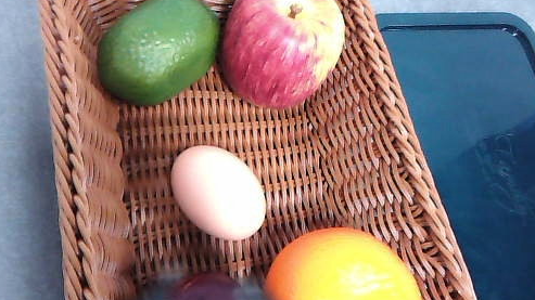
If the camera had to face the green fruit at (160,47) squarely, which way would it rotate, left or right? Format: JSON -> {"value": "left"}
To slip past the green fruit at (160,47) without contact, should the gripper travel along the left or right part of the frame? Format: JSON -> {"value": "right"}
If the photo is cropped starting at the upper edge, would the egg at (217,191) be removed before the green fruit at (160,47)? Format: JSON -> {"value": "no"}
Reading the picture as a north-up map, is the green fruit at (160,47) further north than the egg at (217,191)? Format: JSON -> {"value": "yes"}
